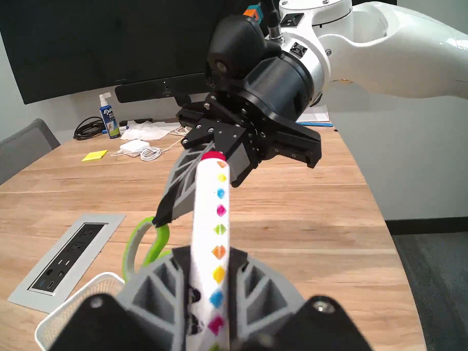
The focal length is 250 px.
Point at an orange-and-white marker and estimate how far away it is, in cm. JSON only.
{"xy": [207, 333], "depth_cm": 9.2}
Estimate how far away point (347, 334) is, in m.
0.062
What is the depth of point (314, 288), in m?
0.330
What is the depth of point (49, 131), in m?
1.123
